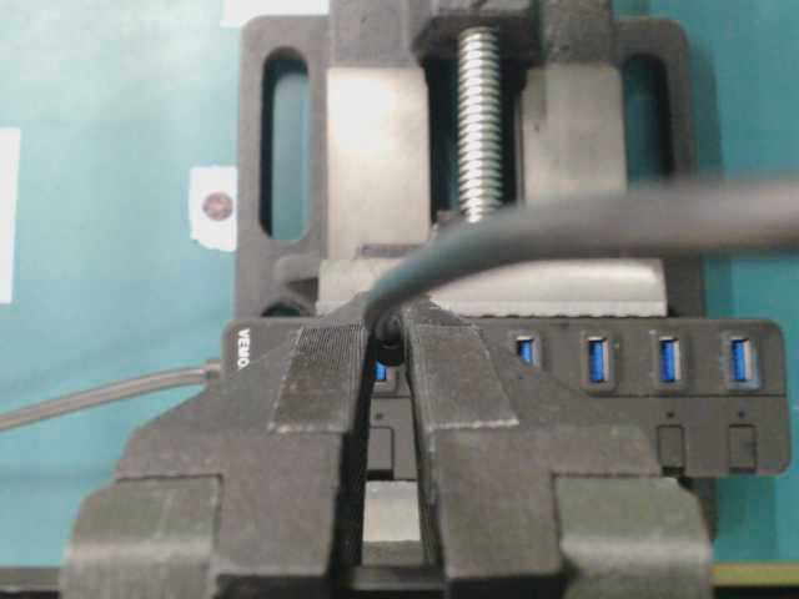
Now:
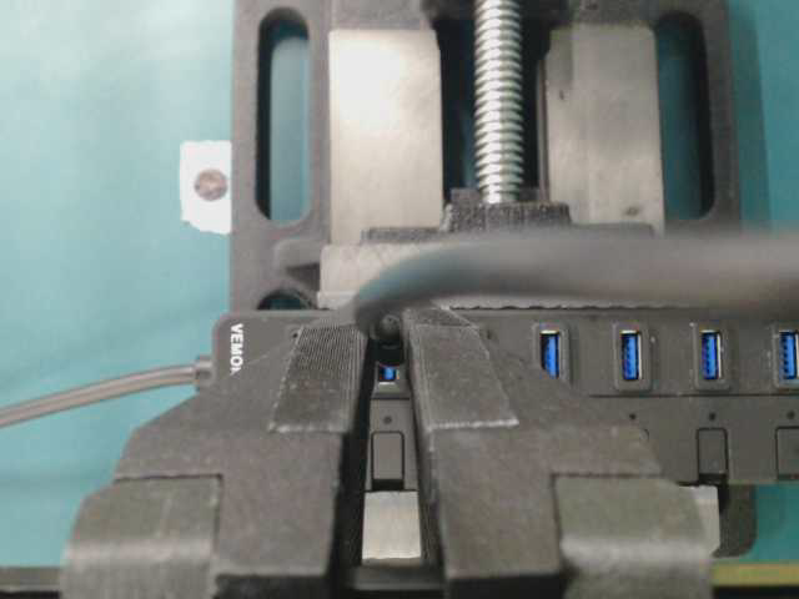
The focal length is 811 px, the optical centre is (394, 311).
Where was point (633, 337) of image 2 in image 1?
[599, 343]
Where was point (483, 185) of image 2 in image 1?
[466, 207]
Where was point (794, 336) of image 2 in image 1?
[743, 343]
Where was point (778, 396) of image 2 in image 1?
[729, 397]
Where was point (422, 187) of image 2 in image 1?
[411, 209]
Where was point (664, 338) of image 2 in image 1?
[627, 345]
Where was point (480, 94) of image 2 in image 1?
[462, 126]
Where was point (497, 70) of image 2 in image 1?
[478, 105]
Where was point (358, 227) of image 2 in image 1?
[353, 245]
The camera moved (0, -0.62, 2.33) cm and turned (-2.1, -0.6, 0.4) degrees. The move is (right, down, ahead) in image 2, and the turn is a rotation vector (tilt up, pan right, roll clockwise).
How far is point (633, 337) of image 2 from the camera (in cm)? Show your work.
Same point in image 1: (599, 343)
Lens distortion: small
Without the rotation = (599, 343) rotated by (2.1, 0.6, -0.4) degrees = (608, 312)
Shift in x = 608 - 633 = -25 px
Pixels from centre = 608 - 394 = 214 px
Depth = (focal length * move right - pixels from centre * move ahead) / shift = (811 * 0 - 214 * 2.33) / (-25) = (0 - 498.62) / (-25) = -498.62 / (-25) = 19.9 cm
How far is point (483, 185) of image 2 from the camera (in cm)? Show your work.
Same point in image 1: (466, 207)
Lens distortion: small
Without the rotation = (466, 207) rotated by (2.1, 0.6, -0.4) degrees = (474, 176)
Shift in x = 474 - 483 = -9 px, too small to triangulate
Estimated depth ≈ 22.2 cm
